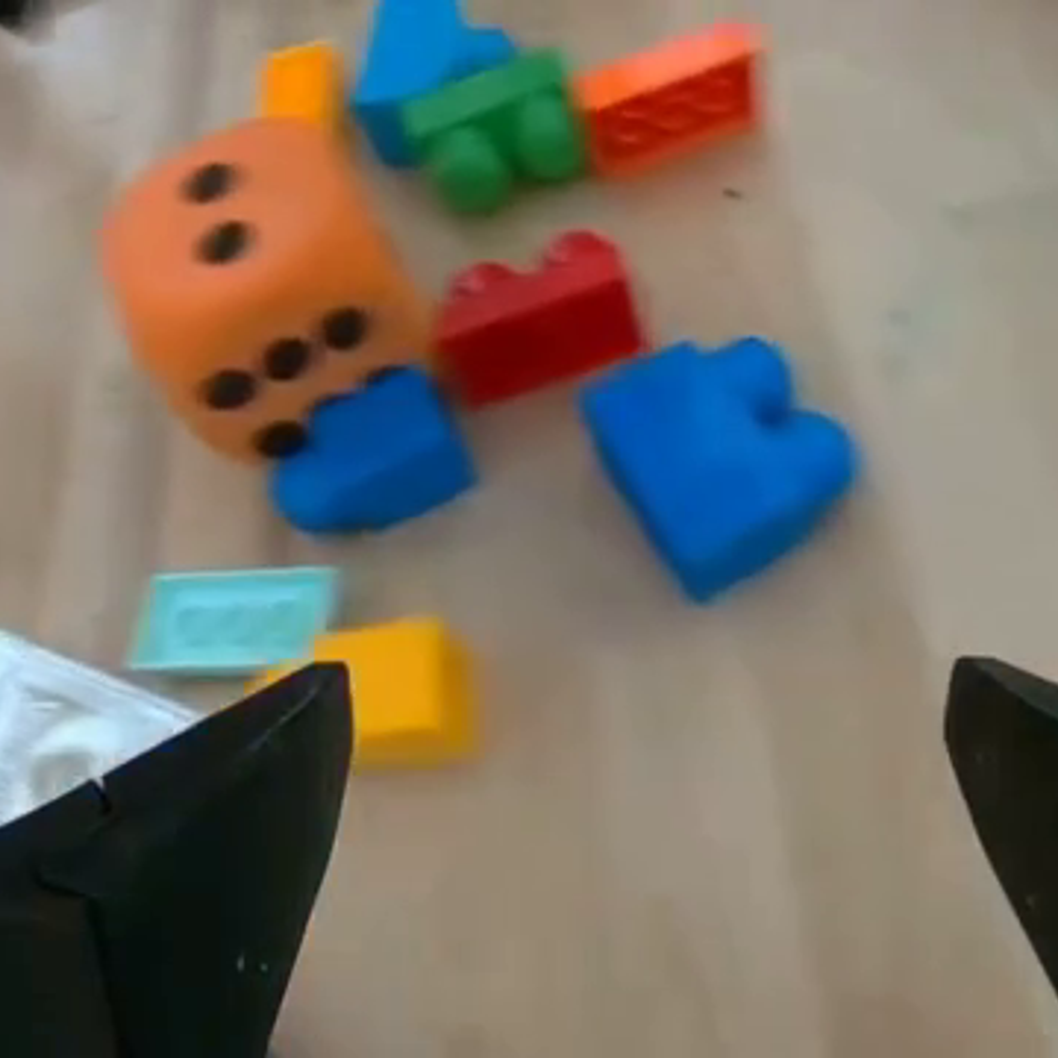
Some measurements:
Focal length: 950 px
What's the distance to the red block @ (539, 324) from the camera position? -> The camera is 299 millimetres from the red block @ (539, 324).
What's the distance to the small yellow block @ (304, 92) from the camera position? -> The camera is 385 millimetres from the small yellow block @ (304, 92).
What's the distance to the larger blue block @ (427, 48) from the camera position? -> The camera is 361 millimetres from the larger blue block @ (427, 48).
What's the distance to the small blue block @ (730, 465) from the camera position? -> The camera is 255 millimetres from the small blue block @ (730, 465).
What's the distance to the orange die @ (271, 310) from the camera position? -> The camera is 262 millimetres from the orange die @ (271, 310).
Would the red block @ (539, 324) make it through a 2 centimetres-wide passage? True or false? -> False
